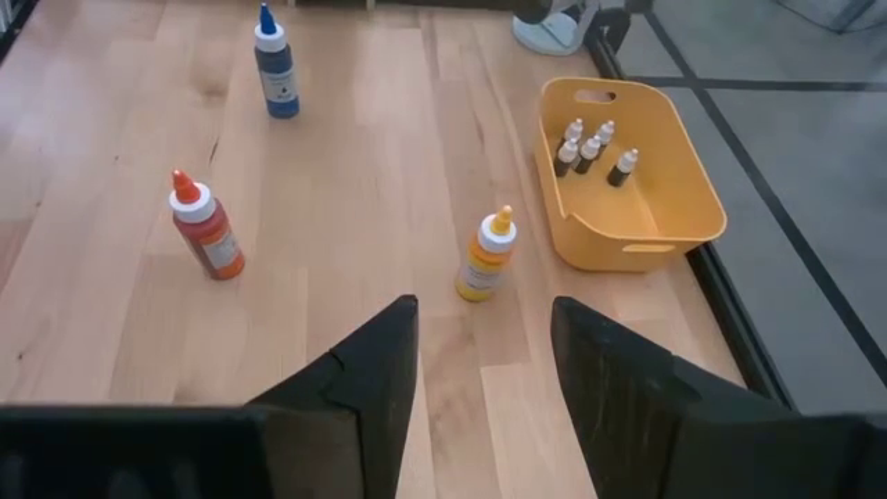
**Question:** If the orange-capped bottle at column 198, row 212 should be pushed toward the yellow bottle at column 496, row 233, do the fingers go on its left or right side in the camera image?
**Answer:** left

**Question:** Seen from the camera, in which direction would pushing the orange-capped bottle at column 198, row 212 sideways never bring it nearer to the yellow bottle at column 496, row 233: right or left?
**Answer:** left

**Question:** Laying a cloth over one half of the frame, left or right, which half leaves the yellow bin at column 642, row 214 covered?
**Answer:** right

**Question:** Which side should I shove the yellow bin at column 642, row 214 from, left or right, so it slides out of the frame across the more distant side edge?
**Answer:** right

